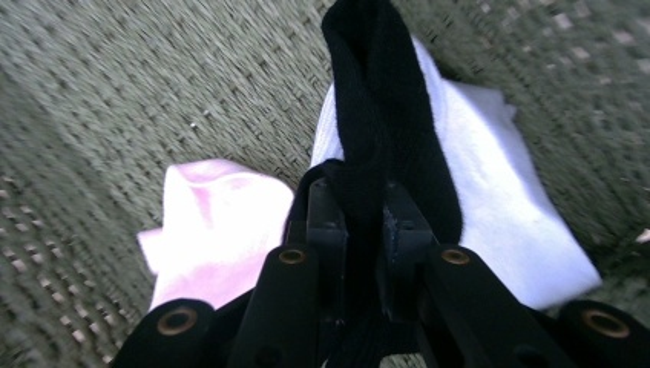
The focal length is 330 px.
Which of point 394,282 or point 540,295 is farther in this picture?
point 540,295

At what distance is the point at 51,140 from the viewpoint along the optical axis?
0.644ft

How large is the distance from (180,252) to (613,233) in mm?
218

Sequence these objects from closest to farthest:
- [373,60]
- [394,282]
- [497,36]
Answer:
[394,282], [373,60], [497,36]

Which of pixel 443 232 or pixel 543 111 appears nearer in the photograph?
pixel 443 232

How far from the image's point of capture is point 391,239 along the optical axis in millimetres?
79

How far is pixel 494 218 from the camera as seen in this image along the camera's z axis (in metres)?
0.15

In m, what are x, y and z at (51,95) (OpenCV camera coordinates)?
(-0.160, -0.052, 0.194)

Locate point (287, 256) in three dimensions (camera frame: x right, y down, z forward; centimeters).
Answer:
(-0.8, 1.6, 7.5)

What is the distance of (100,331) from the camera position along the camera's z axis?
0.18 metres

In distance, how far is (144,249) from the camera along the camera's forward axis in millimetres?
182

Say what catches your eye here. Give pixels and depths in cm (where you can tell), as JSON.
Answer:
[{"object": "black sock", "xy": [376, 115]}, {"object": "white sock", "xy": [497, 201], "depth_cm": 14.9}, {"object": "pink sock", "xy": [209, 230], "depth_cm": 17.2}]

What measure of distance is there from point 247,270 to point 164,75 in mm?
119

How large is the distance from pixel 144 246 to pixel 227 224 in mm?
53

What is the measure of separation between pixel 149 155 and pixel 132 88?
39 mm

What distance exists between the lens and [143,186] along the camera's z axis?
193 millimetres

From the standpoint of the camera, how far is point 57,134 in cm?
19.6

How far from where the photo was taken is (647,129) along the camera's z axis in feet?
0.40
